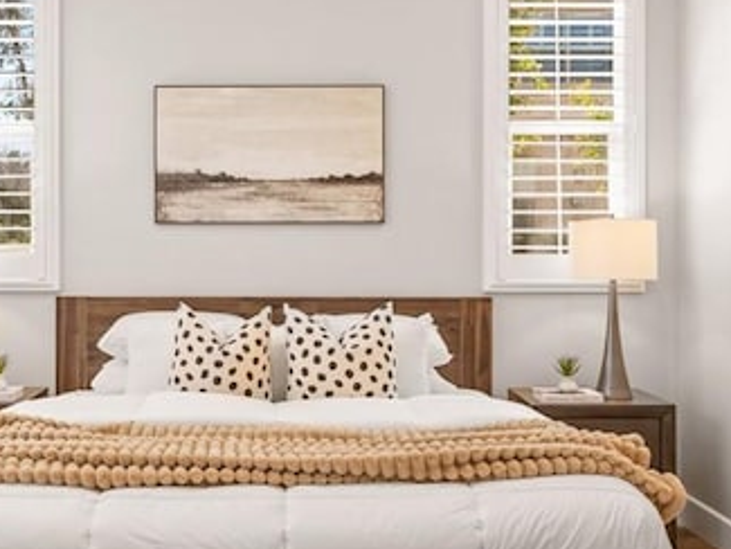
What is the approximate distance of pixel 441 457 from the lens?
2.92 metres

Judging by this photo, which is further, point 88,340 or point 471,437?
point 88,340

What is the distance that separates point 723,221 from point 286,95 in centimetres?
191

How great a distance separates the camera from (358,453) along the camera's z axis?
297 centimetres

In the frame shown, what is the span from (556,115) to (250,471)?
2.68 metres

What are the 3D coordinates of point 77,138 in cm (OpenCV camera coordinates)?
(-130, -62, 481)

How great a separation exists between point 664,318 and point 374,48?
1.78 metres

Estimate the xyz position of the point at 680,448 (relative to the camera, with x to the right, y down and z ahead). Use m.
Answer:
(1.39, 0.77, 5.01)

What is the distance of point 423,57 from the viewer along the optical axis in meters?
4.91

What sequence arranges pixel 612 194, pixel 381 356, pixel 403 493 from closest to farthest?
1. pixel 403 493
2. pixel 381 356
3. pixel 612 194

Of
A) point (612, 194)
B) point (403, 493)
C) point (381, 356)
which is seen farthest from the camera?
point (612, 194)

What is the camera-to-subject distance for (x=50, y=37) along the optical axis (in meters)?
4.75

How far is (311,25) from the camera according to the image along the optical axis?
4866mm

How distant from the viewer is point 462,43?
4916mm

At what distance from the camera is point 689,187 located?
192 inches

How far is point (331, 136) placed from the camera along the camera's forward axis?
486cm

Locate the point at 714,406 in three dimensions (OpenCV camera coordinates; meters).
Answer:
(1.44, 0.54, 4.68)

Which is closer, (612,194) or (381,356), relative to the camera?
(381,356)

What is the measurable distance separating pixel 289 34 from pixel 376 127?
576 mm

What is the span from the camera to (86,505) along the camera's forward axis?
8.85 feet

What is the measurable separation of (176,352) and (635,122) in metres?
2.31

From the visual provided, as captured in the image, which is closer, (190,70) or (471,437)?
(471,437)

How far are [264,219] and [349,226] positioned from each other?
39cm
